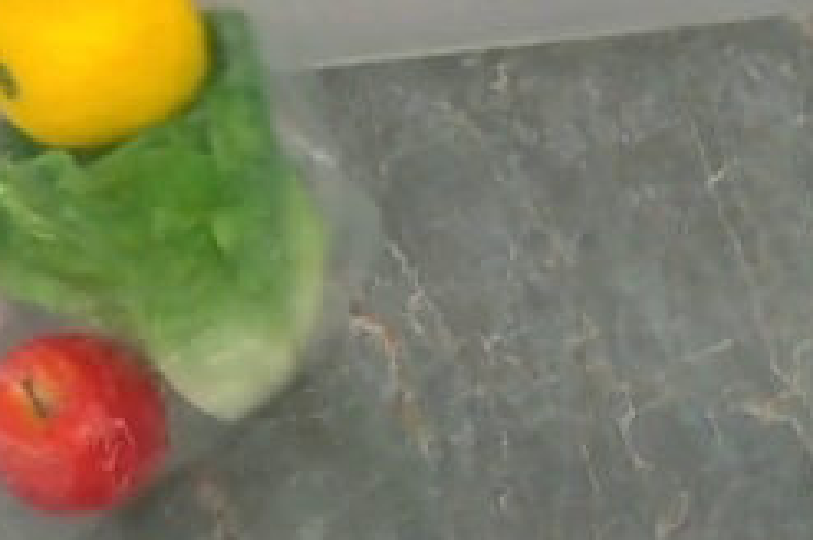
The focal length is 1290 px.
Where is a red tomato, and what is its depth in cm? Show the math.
Location: (67, 413)
Endpoints: (74, 334), (74, 512)
Size in the image = 512 - 334 = 178 px
Physical size ≈ 7.7 cm
Depth = focal length · physical size / size in the image = 1290 · 7.7 / 178 = 55.8 cm
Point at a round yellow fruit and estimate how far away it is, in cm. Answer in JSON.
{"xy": [83, 31], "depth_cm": 42.6}
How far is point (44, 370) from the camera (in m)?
0.526
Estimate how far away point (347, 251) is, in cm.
64.9
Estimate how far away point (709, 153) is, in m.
0.656
